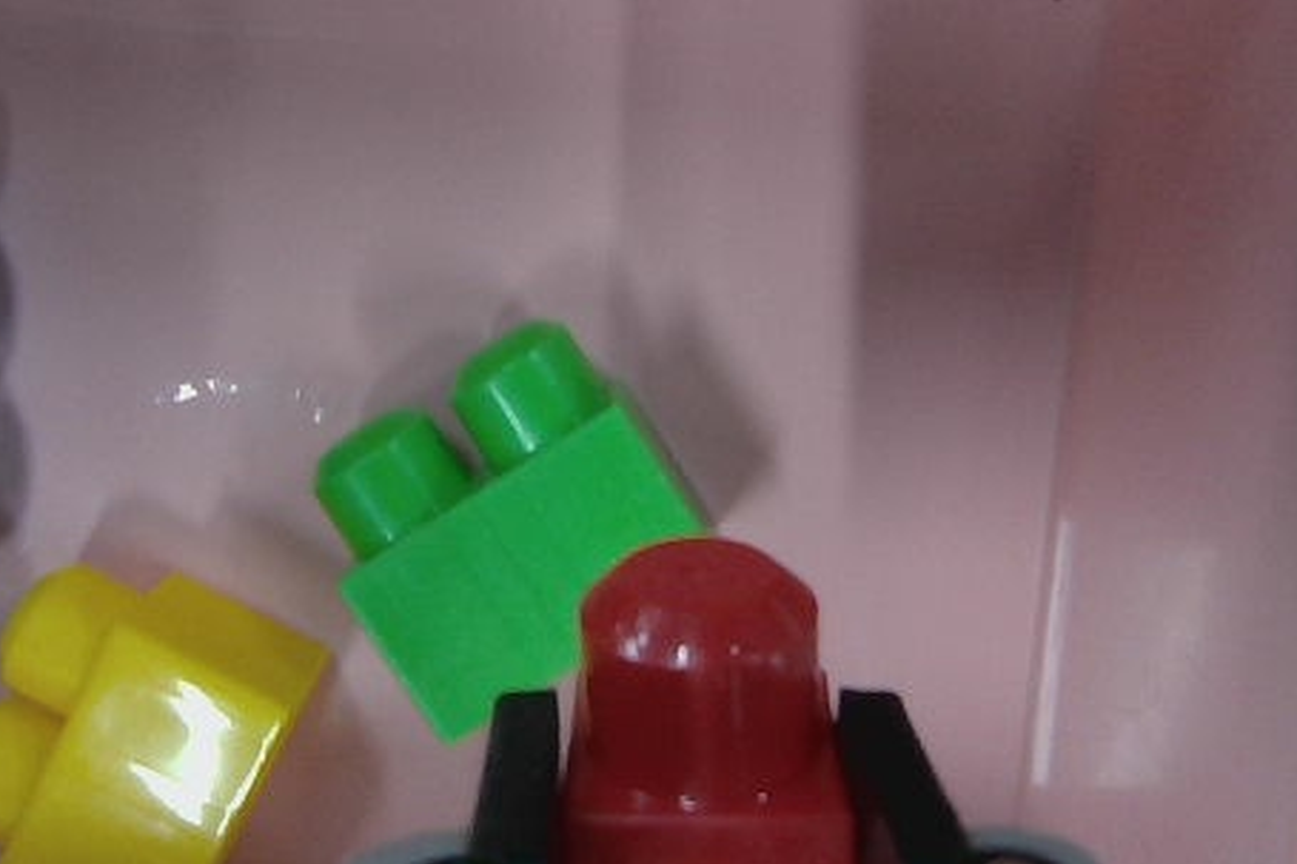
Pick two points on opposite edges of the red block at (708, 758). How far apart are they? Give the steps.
True span ≈ 2.9 cm
Endpoints: (571, 758), (836, 758)
Span in pixels = 836 − 571 = 265 px
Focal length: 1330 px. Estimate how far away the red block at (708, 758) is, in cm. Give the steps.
Distance from the camera = focal length × true span ÷ span in pixels = 1330 × 2.9 ÷ 265 = 14.6 cm
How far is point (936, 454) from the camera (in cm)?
27.4
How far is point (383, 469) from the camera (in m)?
0.249
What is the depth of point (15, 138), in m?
0.273
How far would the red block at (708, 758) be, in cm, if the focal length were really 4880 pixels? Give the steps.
Distance from the camera = focal length × true span ÷ span in pixels = 4880 × 2.9 ÷ 265 = 53.4 cm
